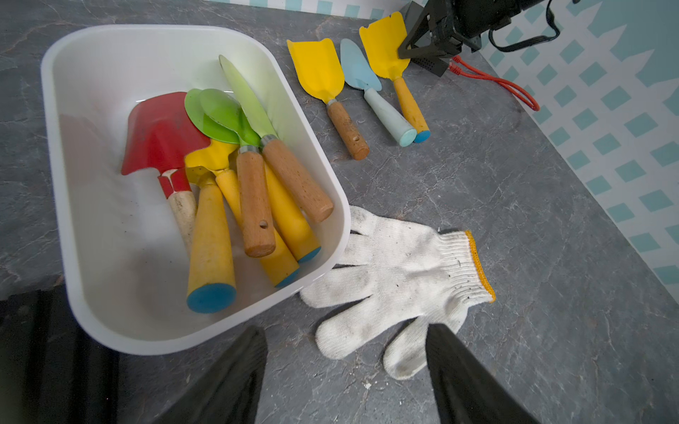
Q1. what sideways move puts the gripper in line with the white work glove seen at [400, 267] (cm)? Roughly is fine. Answer in JSON. Use signs: + is left.
A1. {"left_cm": -6}

Q2. How far to go forward till I'm level with the wooden handle seen at [347, 129] (cm)? Roughly is fine. Answer in JSON.
A2. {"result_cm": 23}

Q3. If the jaws kept going straight ahead, would they pass within 2 cm of the wooden handle seen at [347, 129]? Answer in JSON.
A3. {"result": false}

